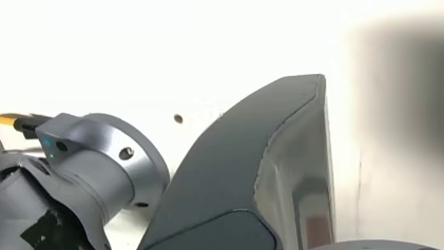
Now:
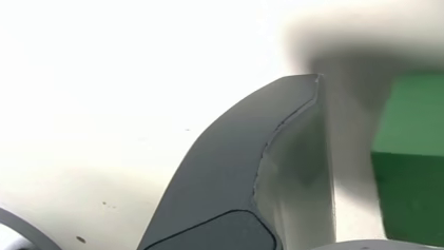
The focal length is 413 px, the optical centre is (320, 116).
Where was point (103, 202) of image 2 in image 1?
[199, 23]
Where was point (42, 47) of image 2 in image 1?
out of view
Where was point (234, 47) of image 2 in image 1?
out of view
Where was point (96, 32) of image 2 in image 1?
out of view
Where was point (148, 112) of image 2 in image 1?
out of view
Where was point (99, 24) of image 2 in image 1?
out of view
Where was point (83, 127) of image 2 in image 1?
out of view
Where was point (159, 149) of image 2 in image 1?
out of view
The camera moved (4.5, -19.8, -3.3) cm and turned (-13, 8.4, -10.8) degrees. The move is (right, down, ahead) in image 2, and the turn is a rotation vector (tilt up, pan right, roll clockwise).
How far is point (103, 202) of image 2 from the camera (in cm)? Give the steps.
Match in image 1: (199, 23)
Lens distortion: small
Corrected for the turn = (199, 23) rotated by (13, -8.4, 10.8) degrees = (148, -122)
Disparity in y = -122 - 202 = -324 px
Pixels from centre = -122 - 116 = -238 px
Depth = (focal length * move down - pixels from centre * move ahead) / disparity = (413 * (-19.8) - (-238) * (-3.3)) / (-324) = (-8177.4 - 785.4) / (-324) = -8962.8 / (-324) = 27.7 cm
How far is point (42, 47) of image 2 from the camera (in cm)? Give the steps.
Match in image 1: out of view, so can't triangulate
Depth: about 19.1 cm
